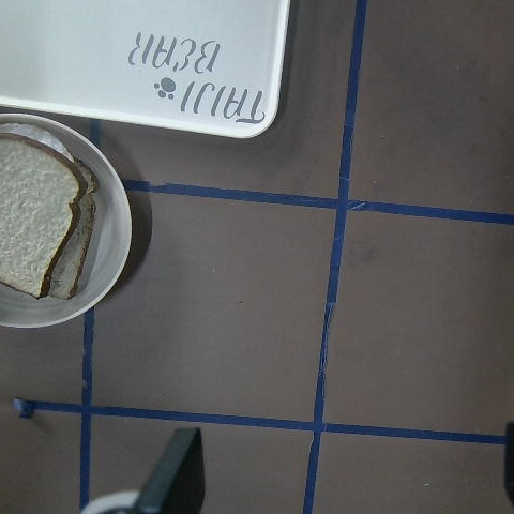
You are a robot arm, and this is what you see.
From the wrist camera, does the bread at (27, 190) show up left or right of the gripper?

Should be left.

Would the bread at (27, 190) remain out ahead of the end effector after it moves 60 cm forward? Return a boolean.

False

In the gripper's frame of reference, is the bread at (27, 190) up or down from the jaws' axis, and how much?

Move the gripper 9.2 cm up.

